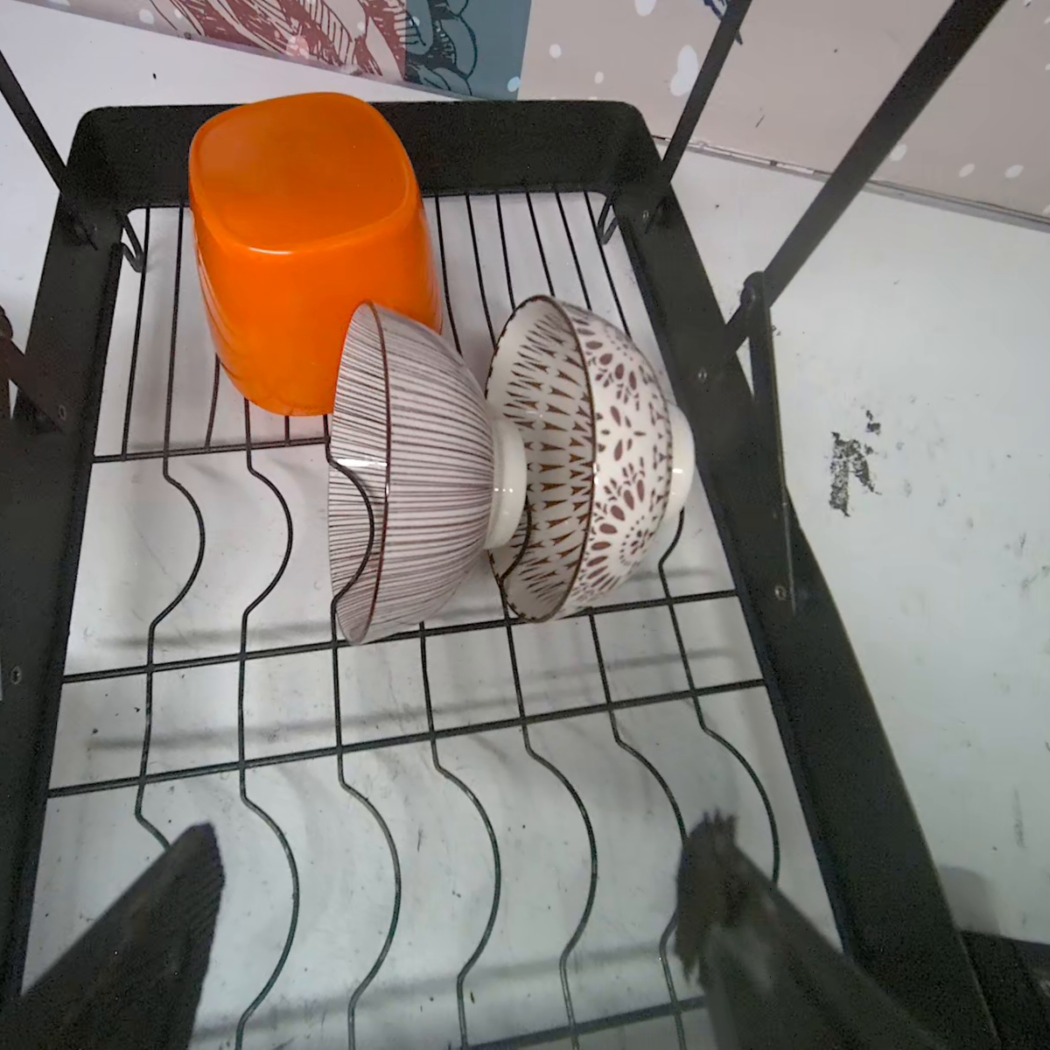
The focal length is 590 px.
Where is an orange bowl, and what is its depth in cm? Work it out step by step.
Location: (303, 180)
Edge pixels: (201, 276), (428, 231)
Span in pixels = √((428 − 201)² + (276 − 231)²) = 231 px
True span ≈ 9.1 cm
Distance = focal length × true span ÷ span in pixels = 590 × 9.1 ÷ 231 = 23.2 cm
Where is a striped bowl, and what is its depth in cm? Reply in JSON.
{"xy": [425, 453], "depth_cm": 17.2}
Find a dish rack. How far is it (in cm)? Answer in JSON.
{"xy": [449, 891], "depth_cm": 21.5}
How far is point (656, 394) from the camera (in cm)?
19.2
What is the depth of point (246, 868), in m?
0.21
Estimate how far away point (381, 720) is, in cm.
23.3
